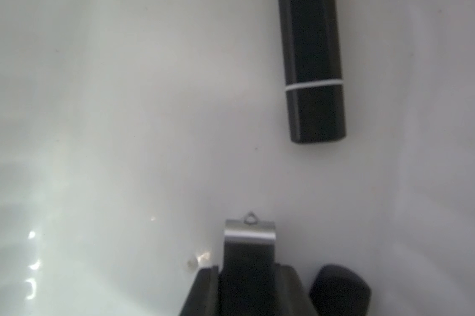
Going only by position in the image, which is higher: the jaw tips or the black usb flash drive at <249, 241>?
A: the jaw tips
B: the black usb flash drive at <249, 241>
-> B: the black usb flash drive at <249, 241>
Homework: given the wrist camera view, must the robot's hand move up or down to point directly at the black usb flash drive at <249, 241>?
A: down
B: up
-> B: up
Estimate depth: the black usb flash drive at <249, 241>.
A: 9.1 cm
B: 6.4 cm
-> A: 9.1 cm
